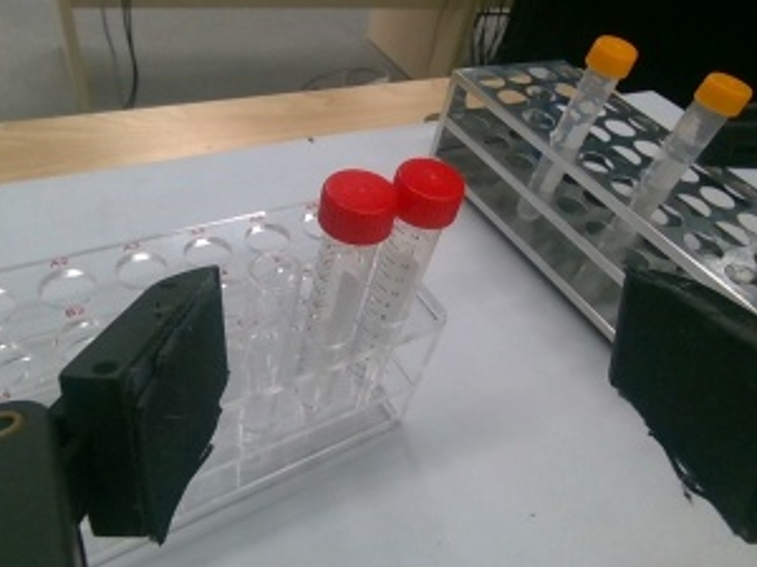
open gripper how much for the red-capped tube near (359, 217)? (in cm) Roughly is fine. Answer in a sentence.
The estimated width of the red-capped tube near (359, 217) is 2 centimeters.
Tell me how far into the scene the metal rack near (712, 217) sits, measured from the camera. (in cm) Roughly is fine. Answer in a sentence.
The distance from the camera to the metal rack near (712, 217) is 27 centimeters.
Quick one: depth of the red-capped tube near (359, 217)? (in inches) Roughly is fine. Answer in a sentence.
The red-capped tube near (359, 217) has a depth from the camera of 6 inches.
